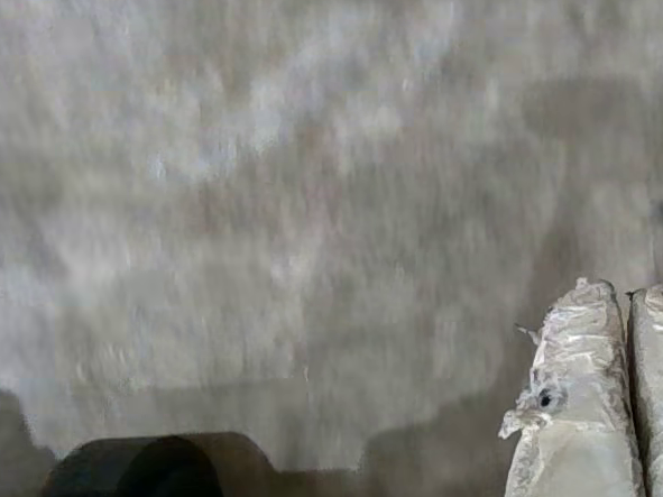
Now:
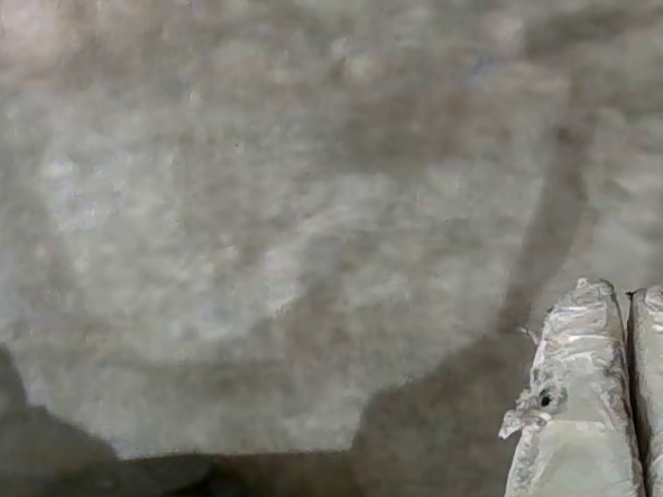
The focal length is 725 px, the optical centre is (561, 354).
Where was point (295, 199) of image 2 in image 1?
[285, 28]
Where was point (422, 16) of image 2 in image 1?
out of view
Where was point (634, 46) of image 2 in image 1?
out of view
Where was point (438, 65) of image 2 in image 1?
out of view
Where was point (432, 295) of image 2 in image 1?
[424, 130]
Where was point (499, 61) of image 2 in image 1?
out of view
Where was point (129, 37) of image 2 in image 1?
out of view
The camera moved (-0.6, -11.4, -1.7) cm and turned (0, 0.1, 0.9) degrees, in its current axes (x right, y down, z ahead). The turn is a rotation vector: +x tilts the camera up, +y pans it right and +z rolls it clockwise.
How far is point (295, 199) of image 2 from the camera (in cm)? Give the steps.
Match in image 1: (285, 28)
Lens distortion: small
With the camera's turn undone = (285, 28) rotated by (0, -0.1, -0.9) degrees = (278, 32)
Parallax in y = 32 − 199 = -167 px
Pixels from centre = 32 − 354 = -322 px
Depth = (focal length × move down − pixels from centre × move ahead) / parallax = (725 × (-11.4) − (-322) × (-1.7)) / (-167) = (-8265 − 547.4) / (-167) = -8812.4 / (-167) = 52.8 cm
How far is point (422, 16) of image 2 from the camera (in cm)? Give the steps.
Match in image 1: out of view, so can't triangulate
Depth by eye ≈ 49.5 cm
